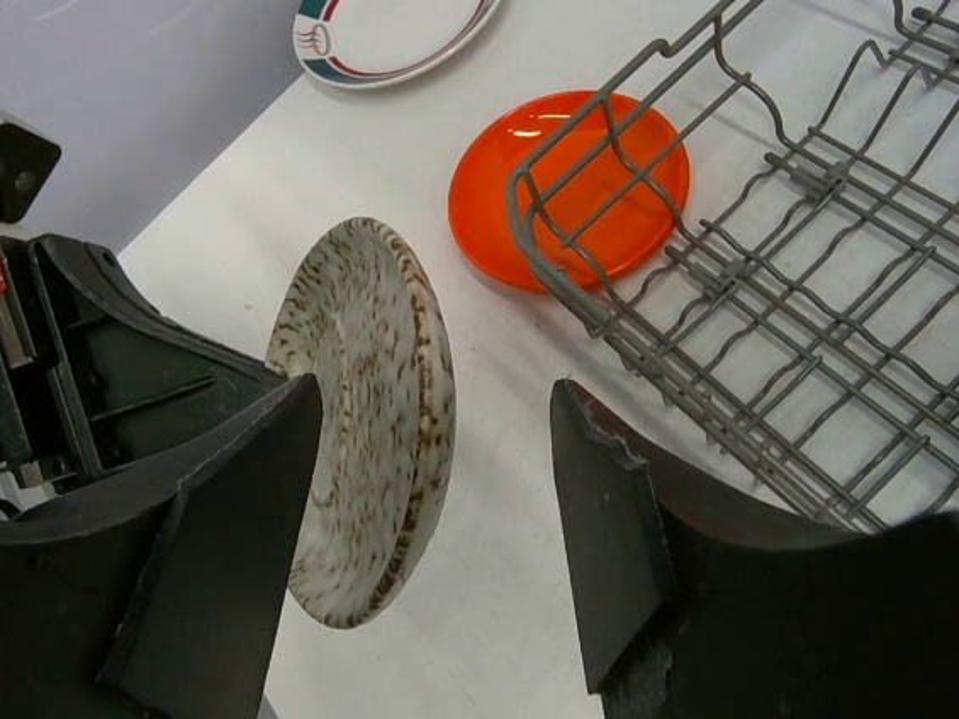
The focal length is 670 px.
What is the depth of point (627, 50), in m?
0.47
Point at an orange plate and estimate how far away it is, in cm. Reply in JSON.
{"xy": [633, 228], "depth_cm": 39.6}
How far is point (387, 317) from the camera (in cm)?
16.6
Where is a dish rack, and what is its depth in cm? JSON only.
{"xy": [829, 346], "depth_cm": 34.6}
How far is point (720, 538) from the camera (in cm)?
6.1
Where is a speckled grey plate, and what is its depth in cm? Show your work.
Location: (357, 321)
Endpoints: (345, 223), (383, 608)
Size in the image = √((383 − 345)² + (608 − 223)²) = 387 px
Real size ≈ 10.5 cm
Distance = focal length × real size ÷ size in the image = 670 × 10.5 ÷ 387 = 18.2 cm
